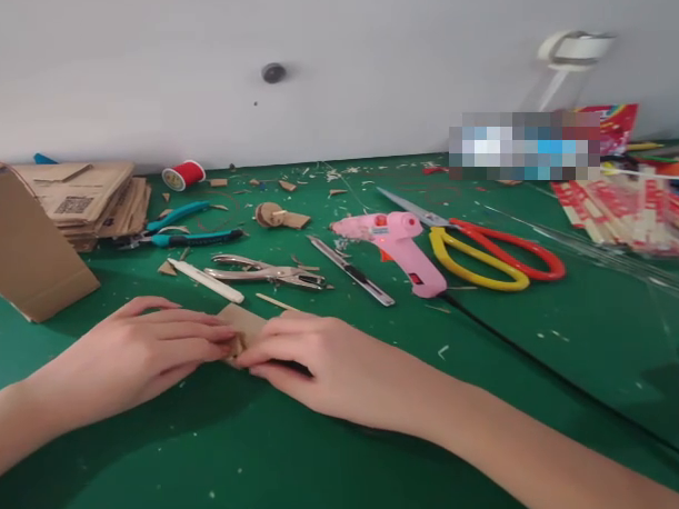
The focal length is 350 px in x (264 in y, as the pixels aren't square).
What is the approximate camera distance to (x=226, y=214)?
45.8cm

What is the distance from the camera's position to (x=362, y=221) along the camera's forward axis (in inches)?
15.00

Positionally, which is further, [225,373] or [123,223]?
[123,223]

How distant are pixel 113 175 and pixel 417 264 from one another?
40.4 cm

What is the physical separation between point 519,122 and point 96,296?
0.699 m

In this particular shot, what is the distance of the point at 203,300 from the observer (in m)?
0.337

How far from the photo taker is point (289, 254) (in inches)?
16.08

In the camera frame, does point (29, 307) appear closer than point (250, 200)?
Yes

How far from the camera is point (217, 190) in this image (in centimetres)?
51.2

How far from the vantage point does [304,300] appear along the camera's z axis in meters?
0.361

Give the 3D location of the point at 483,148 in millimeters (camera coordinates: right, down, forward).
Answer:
(225, -231, 635)

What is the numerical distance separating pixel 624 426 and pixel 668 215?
0.323 meters

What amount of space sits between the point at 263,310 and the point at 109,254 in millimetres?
209

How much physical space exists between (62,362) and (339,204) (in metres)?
0.399

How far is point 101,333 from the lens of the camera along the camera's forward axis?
0.232 metres

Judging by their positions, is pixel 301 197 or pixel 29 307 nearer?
pixel 29 307

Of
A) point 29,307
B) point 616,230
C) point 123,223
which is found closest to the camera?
point 29,307

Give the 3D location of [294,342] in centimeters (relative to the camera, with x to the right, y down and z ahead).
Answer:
(-3.2, 7.7, 25.0)

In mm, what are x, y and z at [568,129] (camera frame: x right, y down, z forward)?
(345, -266, 648)

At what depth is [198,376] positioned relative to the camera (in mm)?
281

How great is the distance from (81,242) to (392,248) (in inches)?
13.89

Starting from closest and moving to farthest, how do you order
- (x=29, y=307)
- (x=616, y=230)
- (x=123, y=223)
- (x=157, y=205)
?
(x=29, y=307)
(x=123, y=223)
(x=157, y=205)
(x=616, y=230)

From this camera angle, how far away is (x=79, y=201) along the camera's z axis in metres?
0.342
